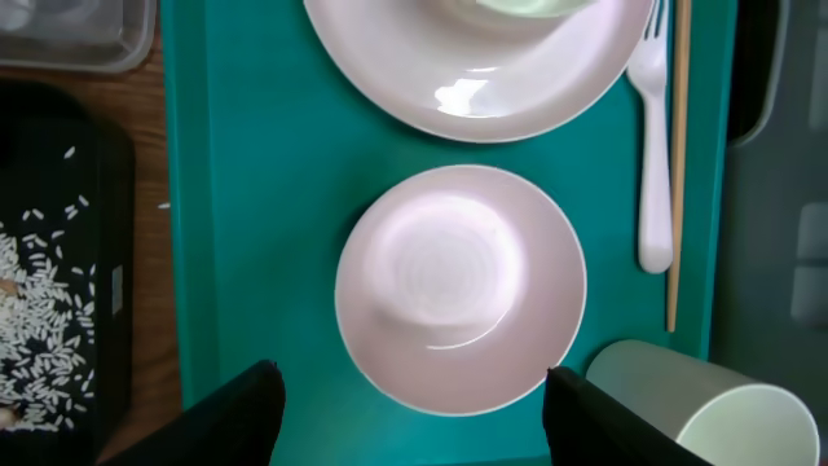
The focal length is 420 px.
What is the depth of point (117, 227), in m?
0.201
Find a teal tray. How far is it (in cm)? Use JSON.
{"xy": [289, 153], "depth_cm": 22.4}
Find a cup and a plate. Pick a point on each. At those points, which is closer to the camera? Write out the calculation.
Cup: at (734, 418), depth ≈ 18.5 cm
Plate: at (484, 75), depth ≈ 22.7 cm
Depths: 18.5 < 22.7
Closer: cup
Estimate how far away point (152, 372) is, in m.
0.230
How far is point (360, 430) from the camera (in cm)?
24.6
